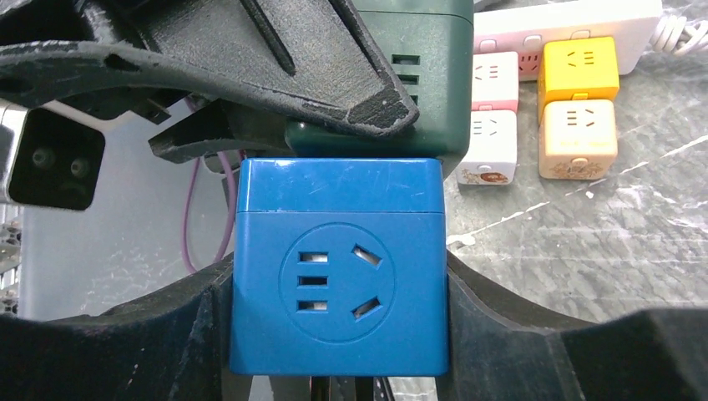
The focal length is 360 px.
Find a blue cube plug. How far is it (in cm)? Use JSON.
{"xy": [340, 275], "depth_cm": 9.4}
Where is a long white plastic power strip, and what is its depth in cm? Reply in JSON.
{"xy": [514, 29], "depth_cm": 34.6}
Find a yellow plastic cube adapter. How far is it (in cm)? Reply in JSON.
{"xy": [579, 74], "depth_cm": 32.9}
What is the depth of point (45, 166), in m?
0.155
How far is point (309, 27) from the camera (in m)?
0.100
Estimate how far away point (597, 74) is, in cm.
32.4
